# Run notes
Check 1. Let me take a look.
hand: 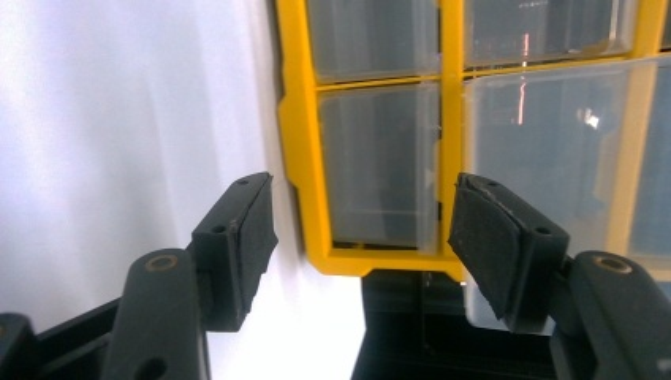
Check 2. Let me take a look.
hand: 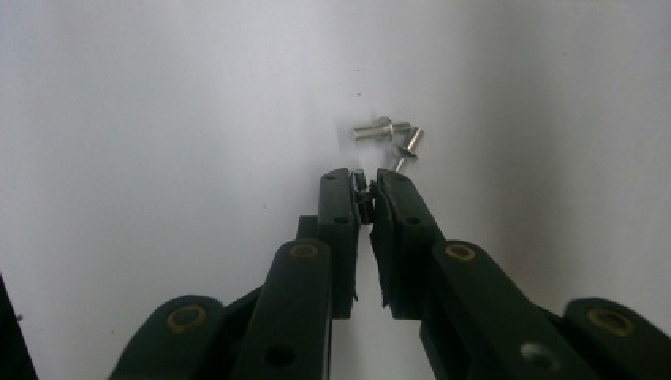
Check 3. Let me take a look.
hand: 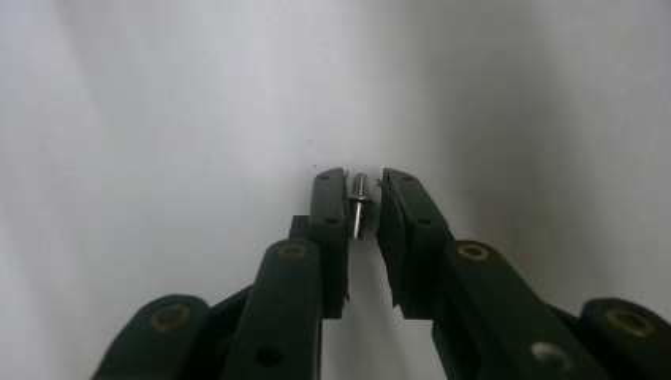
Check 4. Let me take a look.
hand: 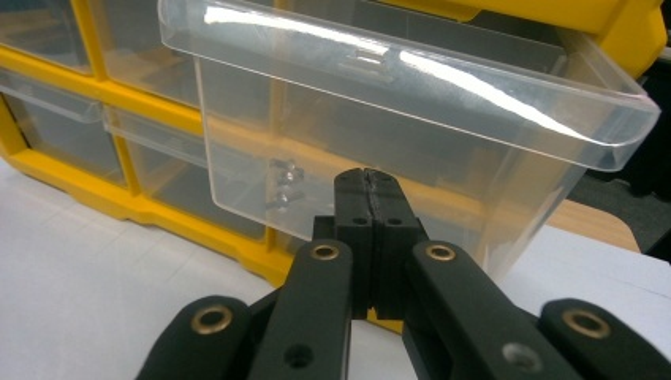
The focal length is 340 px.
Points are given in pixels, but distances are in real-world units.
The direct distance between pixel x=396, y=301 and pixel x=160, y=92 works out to 18.2cm.
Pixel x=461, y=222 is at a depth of 15.8cm.
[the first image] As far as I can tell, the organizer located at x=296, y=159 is 23.8cm from the camera.
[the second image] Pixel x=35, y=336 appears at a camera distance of 11.8cm.
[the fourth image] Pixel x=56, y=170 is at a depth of 28.3cm.
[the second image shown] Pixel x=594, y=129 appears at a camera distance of 11.9cm.
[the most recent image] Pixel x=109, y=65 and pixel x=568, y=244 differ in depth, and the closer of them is pixel x=109, y=65.
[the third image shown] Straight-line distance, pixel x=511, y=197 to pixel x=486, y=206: 0.9cm.
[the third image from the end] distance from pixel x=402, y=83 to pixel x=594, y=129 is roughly 7.0cm
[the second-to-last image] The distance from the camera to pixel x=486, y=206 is 11.0cm.
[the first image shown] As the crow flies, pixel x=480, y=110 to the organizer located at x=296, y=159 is 12.0cm.
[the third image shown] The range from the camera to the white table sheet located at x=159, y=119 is 10.8cm.
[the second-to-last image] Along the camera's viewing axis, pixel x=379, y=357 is 11.4cm out.
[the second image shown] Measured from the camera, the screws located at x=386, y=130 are 11.1cm away.
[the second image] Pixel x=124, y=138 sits 11.1cm from the camera.
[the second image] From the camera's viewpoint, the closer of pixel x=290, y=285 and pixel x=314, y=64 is pixel x=290, y=285.
